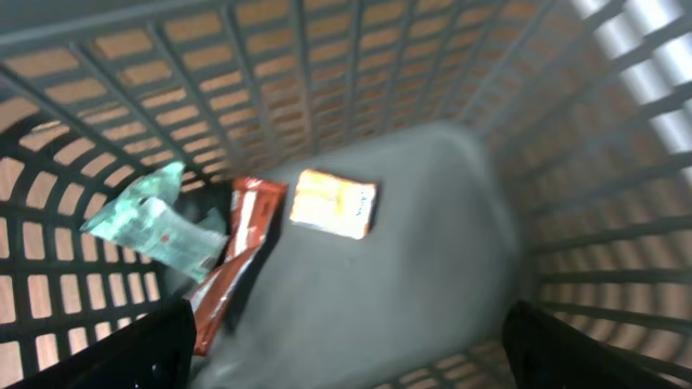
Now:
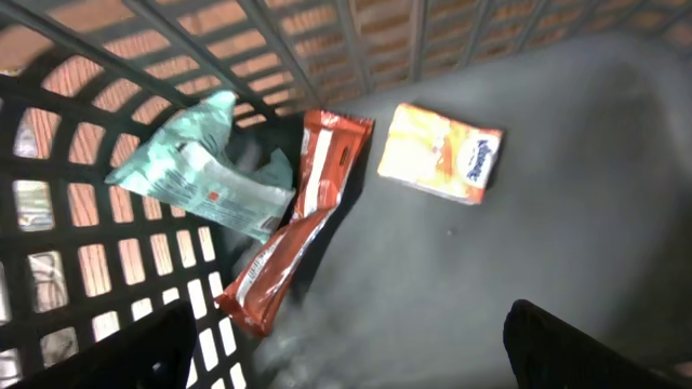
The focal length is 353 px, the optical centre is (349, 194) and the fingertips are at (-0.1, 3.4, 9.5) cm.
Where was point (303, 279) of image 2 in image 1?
[236, 311]
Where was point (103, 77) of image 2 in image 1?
[92, 152]
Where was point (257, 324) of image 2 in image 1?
[198, 347]
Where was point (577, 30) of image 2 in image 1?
[418, 120]
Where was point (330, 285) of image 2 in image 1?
[259, 314]
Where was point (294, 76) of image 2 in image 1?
[227, 151]
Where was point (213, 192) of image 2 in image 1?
[165, 236]
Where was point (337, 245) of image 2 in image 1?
[263, 279]
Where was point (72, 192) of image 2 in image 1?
[58, 236]
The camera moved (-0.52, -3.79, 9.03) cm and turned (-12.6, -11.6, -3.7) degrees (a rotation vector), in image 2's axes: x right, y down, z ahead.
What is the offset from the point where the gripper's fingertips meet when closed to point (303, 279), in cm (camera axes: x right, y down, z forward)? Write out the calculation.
In image 1: (236, 311)
Lens distortion: small
Corrected for the turn = (236, 311) rotated by (12.6, 11.6, 3.7) degrees = (310, 222)
Shift in y = 222 - 279 = -57 px
Pixels from centre = 222 - 194 = 28 px
Depth = (focal length · move down - pixels from centre · move ahead) / shift = (353 · (-3.79) - 28 · 9.03) / (-57) = (-1337.87 - 252.84) / (-57) = -1590.71 / (-57) = 27.9 cm
Right of the camera = (x - centre x) · depth / focal length = (303 - 349) · 27.9 / 353 = -3.6 cm
Down from the camera = (y - centre y) · depth / focal length = (279 - 194) · 27.9 / 353 = 6.7 cm
Offset = (right, down, depth) - fingertips = (-3.6, 6.7, 27.9) - (-0.1, 3.4, 9.5) = (-3.5, 3.3, 18.4) cm
Would the fingertips close on that exact spot? no
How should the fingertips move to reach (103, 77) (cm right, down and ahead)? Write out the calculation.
In image 1: (92, 152)
Lens distortion: small
Corrected for the turn = (92, 152) rotated by (12.6, 11.6, 3.7) degrees = (184, 66)
Shift in x = 184 - 103 = 81 px
Pixels from centre = 184 - 349 = -165 px
Depth = (focal length · move right - pixels from centre · move ahead) / shift = (353 · (-0.52) - (-165) · 9.03) / 81 = (-183.56 - (-1489.95)) / 81 = 1306.39 / 81 = 16.1 cm
Right of the camera ≈ -11.4 cm
Down from the camera ≈ -5.5 cm
Offset = (right, down, depth) - fingertips = (-11.4, -5.5, 16.1) - (-0.1, 3.4, 9.5) = (-11.3, -8.9, 6.6) cm
Would the fingertips close on that exact spot? no
